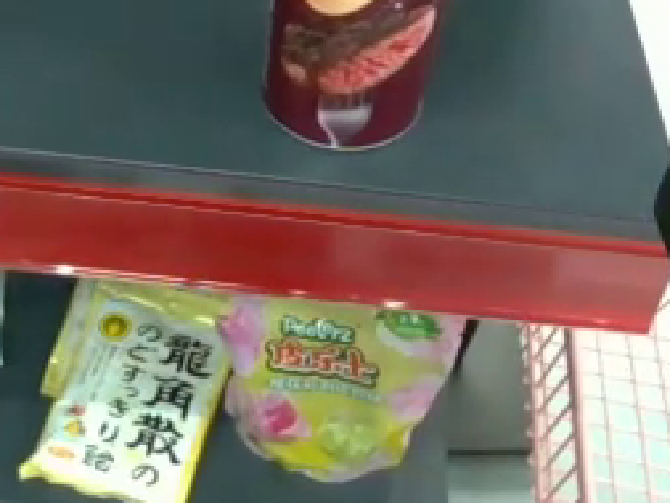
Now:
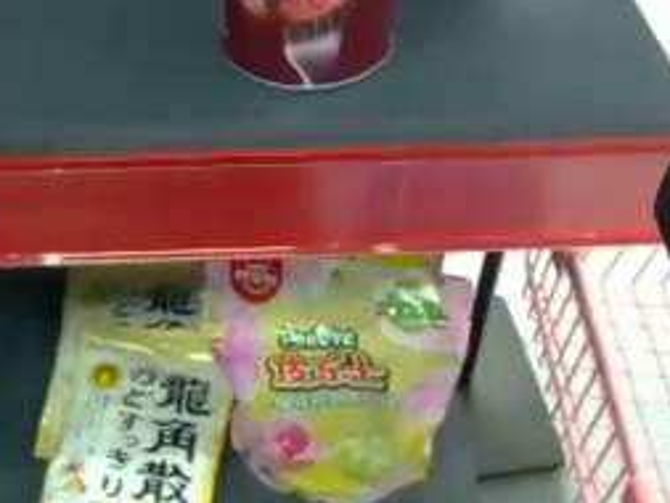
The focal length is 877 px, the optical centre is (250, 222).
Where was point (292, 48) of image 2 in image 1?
[325, 114]
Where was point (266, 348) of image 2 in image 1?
[268, 331]
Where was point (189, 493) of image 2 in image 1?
[179, 448]
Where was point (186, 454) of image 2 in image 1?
[181, 411]
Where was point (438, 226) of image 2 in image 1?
[434, 290]
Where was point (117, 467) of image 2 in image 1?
[116, 415]
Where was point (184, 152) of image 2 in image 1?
[213, 196]
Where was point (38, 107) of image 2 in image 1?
[86, 132]
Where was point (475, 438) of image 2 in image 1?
[458, 415]
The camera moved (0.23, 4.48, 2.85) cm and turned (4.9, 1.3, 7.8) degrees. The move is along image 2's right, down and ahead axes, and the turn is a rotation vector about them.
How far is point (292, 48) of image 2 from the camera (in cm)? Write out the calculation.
Match in image 1: (325, 114)
Lens distortion: small
Corrected for the turn = (325, 114) rotated by (-4.9, -1.3, -7.8) degrees = (294, 182)
Shift in y = 182 - 48 = 134 px
Pixels from centre = 182 - 222 = -40 px
Depth = (focal length * move down - pixels from centre * move ahead) / shift = (877 * 4.48 - (-40) * 2.85) / 134 = (3928.96 - (-114)) / 134 = 4042.96 / 134 = 30.2 cm
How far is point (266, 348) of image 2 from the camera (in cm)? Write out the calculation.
Match in image 1: (268, 331)
Lens distortion: small
Corrected for the turn = (268, 331) rotated by (-4.9, -1.3, -7.8) degrees = (268, 406)
Shift in y = 406 - 348 = 58 px
Pixels from centre = 406 - 222 = 184 px
Depth = (focal length * move down - pixels from centre * move ahead) / shift = (877 * 4.48 - 184 * 2.85) / 58 = (3928.96 - 524.4) / 58 = 3404.56 / 58 = 58.7 cm
